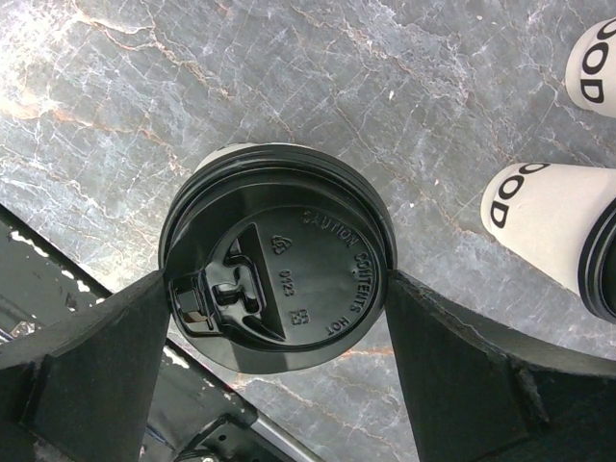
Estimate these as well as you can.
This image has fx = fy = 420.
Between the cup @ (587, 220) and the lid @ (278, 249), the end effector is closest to the lid.
